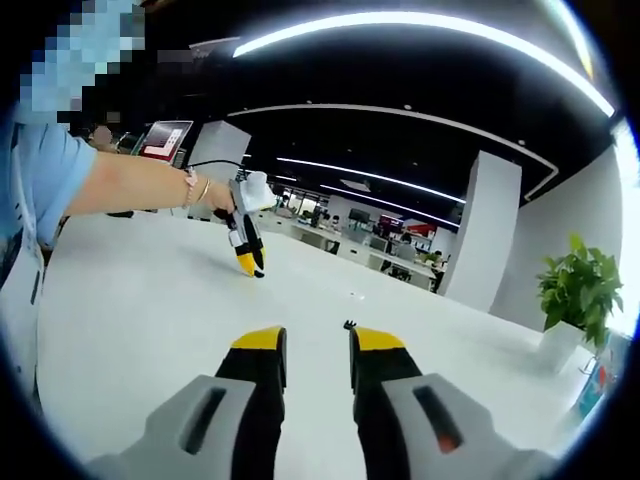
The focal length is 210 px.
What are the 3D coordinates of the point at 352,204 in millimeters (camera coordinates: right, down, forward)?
(723, -754, 4591)

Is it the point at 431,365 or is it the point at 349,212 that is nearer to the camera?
the point at 431,365

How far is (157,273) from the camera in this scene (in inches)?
10.21

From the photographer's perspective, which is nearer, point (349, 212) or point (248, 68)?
point (248, 68)

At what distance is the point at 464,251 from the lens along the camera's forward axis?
2.10 meters

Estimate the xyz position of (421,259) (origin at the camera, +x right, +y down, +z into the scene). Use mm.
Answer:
(2226, 458, 4231)

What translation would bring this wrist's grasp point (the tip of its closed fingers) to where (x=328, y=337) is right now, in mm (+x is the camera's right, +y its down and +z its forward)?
(1, 88, 154)

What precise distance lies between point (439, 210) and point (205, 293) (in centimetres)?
466.7

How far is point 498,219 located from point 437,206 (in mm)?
2204

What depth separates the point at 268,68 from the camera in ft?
6.87

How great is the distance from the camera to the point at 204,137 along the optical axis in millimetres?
4074

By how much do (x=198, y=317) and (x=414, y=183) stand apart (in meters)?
4.56

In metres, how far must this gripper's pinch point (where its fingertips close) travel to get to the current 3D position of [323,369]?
0.12

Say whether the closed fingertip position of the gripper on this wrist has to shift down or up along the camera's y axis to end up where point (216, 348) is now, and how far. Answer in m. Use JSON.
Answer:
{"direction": "down", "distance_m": 0.058}

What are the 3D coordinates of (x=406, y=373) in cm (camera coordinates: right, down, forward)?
(3.4, 5.4, 6.6)

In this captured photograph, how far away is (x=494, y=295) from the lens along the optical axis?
184.3cm

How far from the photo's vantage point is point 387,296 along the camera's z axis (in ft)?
2.03

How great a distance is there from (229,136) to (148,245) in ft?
15.81

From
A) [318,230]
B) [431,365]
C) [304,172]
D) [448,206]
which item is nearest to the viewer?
[431,365]

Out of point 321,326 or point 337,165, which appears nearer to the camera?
point 321,326

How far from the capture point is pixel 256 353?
0.08m

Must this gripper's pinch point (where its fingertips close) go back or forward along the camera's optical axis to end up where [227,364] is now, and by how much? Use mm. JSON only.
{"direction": "back", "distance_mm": 58}

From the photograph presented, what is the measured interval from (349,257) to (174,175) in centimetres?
234.3

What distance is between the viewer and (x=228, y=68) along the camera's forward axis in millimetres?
2139

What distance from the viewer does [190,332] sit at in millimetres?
180

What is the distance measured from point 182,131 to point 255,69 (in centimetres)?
234.0

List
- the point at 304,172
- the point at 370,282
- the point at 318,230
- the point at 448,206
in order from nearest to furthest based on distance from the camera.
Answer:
the point at 370,282, the point at 318,230, the point at 448,206, the point at 304,172
